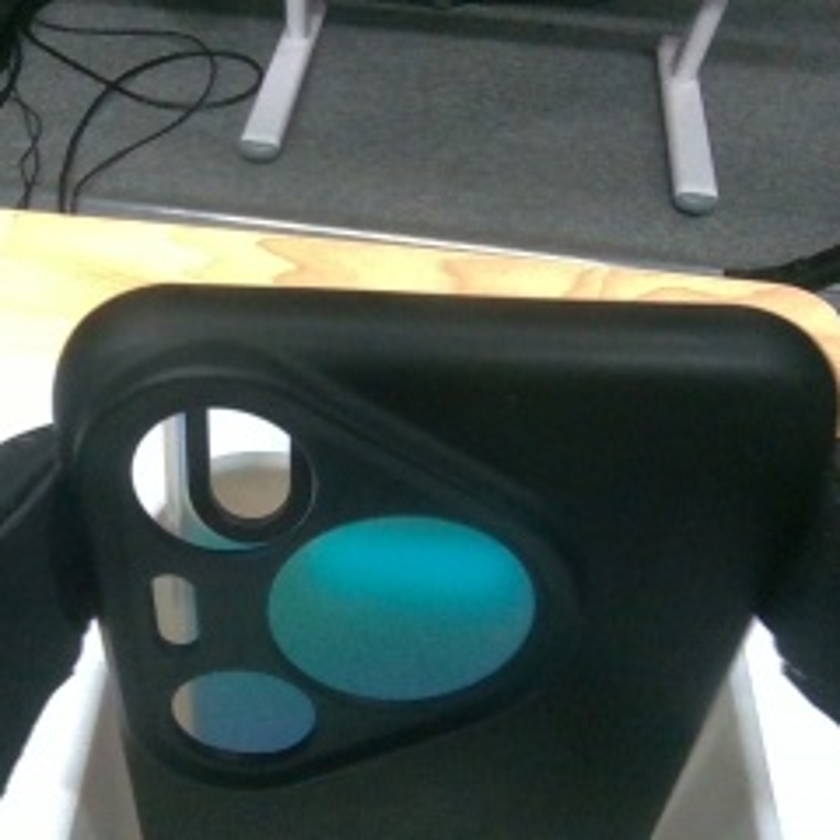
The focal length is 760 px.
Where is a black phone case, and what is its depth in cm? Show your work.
Position in the image: (442, 526)
Opposite edges: (96, 563), (789, 563)
Apparent size = 789 − 96 = 693 px
Real size ≈ 7.5 cm
Distance = focal length × real size ÷ apparent size = 760 × 7.5 ÷ 693 = 8.2 cm
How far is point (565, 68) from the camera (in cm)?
152.1
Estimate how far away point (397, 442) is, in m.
0.074
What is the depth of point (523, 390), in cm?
7.2
